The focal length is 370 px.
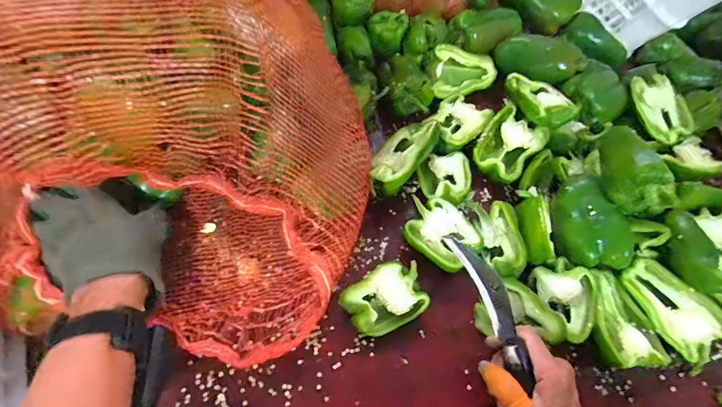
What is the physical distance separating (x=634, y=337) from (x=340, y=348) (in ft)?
1.024

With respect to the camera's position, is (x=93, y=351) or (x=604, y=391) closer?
(x=93, y=351)

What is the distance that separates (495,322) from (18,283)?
431 millimetres

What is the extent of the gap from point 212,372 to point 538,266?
371 mm

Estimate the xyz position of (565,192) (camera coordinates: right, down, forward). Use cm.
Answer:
(24.2, -1.3, 43.6)

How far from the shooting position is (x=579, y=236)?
0.422 meters

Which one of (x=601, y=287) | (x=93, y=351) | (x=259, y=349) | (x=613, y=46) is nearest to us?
(x=93, y=351)

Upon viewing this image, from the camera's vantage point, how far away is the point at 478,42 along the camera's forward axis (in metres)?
0.589

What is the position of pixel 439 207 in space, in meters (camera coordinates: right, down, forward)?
(0.094, 0.005, 0.441)

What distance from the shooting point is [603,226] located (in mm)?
419

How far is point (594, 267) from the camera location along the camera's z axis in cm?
42.4

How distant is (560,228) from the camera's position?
0.433m

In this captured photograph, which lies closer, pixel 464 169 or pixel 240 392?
pixel 240 392

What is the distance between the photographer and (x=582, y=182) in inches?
17.06

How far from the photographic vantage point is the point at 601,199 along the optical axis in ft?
1.385

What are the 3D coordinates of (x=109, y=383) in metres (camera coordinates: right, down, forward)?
(-0.165, 0.118, 0.241)

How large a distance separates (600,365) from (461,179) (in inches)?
9.96

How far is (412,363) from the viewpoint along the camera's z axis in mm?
395

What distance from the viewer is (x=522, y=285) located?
0.388m

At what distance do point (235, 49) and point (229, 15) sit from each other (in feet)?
0.104

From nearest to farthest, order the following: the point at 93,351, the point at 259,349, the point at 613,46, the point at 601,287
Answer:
the point at 93,351
the point at 259,349
the point at 601,287
the point at 613,46

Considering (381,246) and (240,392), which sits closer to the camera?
(240,392)

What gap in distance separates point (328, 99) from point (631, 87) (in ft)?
1.486
